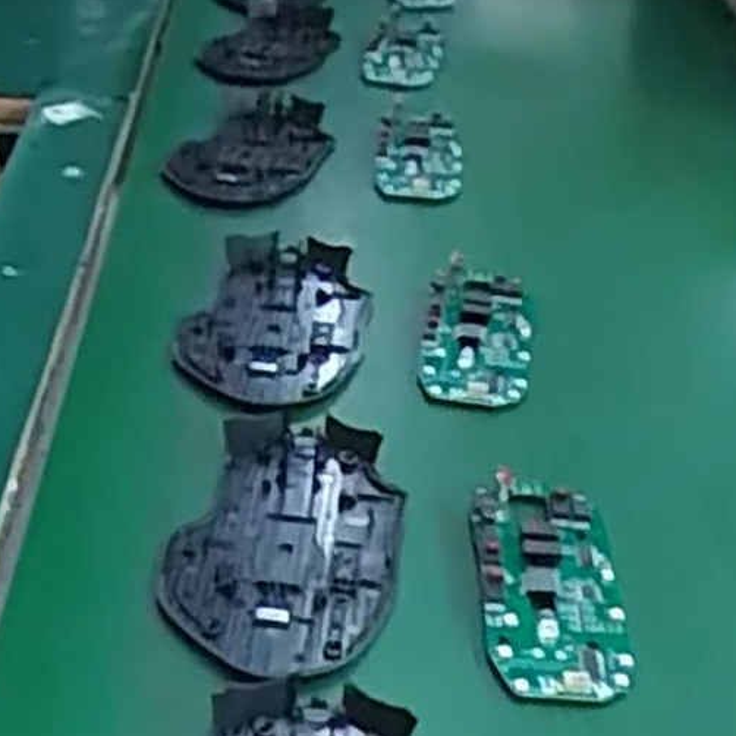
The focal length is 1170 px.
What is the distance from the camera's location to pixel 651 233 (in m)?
0.621

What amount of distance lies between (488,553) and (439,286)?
15.3 centimetres

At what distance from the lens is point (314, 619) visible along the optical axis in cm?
36.8

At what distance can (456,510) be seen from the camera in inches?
16.02

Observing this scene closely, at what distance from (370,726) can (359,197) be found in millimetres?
304

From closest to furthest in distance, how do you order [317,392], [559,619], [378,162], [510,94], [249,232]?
[559,619]
[317,392]
[249,232]
[378,162]
[510,94]

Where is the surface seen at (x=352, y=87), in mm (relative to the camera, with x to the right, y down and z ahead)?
(-9, -151, 652)

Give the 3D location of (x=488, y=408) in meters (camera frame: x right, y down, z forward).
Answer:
(0.047, 0.016, 0.463)

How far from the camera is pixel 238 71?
0.639 meters

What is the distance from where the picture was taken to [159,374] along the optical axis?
0.467m

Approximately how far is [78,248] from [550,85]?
32.7cm

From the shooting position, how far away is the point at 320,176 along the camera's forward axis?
1.903 ft

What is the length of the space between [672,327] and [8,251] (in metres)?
0.315

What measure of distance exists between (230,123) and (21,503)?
10.44 inches

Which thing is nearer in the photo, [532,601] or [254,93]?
[532,601]

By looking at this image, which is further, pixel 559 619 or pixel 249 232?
pixel 249 232

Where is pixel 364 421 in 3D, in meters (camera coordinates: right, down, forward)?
(-0.002, 0.020, 0.445)

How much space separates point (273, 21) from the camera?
69.0cm

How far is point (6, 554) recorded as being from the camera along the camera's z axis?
1.271 feet

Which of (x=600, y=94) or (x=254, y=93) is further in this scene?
(x=600, y=94)

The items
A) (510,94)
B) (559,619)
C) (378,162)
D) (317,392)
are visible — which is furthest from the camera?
(510,94)

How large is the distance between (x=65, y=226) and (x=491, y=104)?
26.2 centimetres

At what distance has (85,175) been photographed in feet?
1.797
